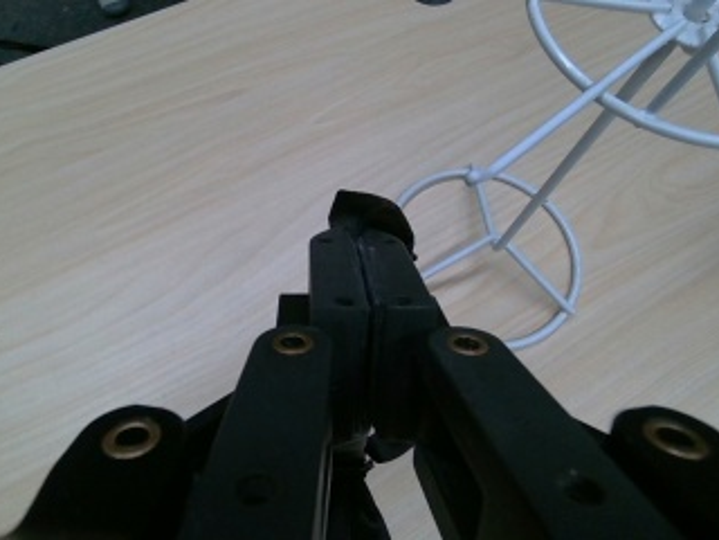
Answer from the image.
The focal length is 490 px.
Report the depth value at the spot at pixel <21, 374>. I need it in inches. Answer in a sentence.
I'd say 11.1 in.
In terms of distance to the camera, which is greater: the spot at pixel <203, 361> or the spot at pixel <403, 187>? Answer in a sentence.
I think the spot at pixel <403, 187>.
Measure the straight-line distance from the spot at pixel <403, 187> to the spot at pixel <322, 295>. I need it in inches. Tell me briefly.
Around 11.0 in, point to point.
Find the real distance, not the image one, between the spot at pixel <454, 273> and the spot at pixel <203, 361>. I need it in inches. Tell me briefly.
Roughly 6.9 in in a straight line.
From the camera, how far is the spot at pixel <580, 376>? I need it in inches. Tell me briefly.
Approximately 12.7 in.
